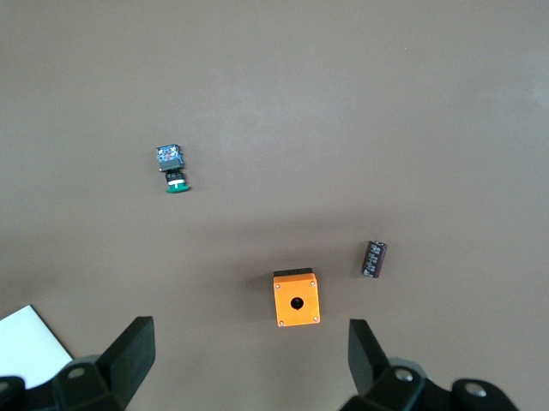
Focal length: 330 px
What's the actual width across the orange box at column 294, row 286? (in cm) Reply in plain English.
Measured across, the orange box at column 294, row 286 comes to 7.2 cm.

